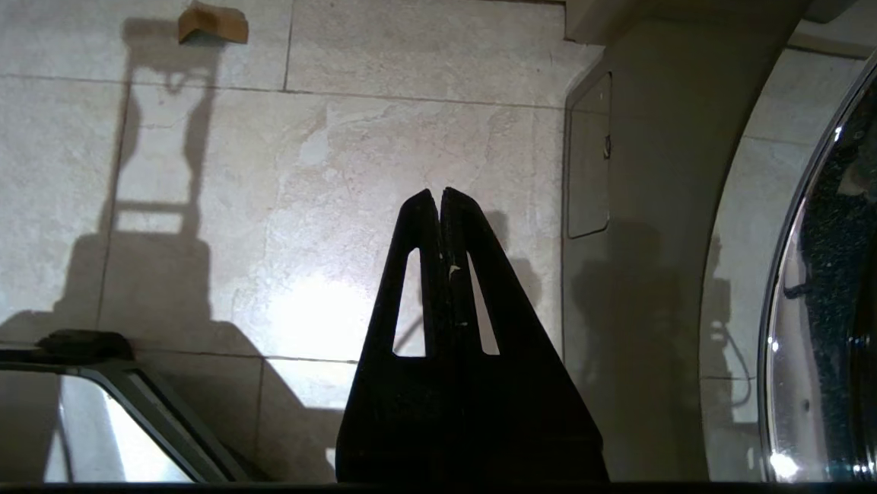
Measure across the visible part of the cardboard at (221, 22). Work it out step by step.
Actual size ≈ 8.4 cm
Edges: (178, 22), (247, 22)
Size in pixels = 247 - 178 = 69 px
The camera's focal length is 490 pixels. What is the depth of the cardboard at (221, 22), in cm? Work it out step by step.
Depth = focal length × actual size / size in pixels = 490 × 8.4 / 69 = 59.7 cm
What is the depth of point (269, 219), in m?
0.609
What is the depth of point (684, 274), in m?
0.343
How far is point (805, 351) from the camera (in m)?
0.241
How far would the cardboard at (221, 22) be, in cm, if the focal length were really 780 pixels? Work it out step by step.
Depth = focal length × actual size / size in pixels = 780 × 8.4 / 69 = 95.0 cm
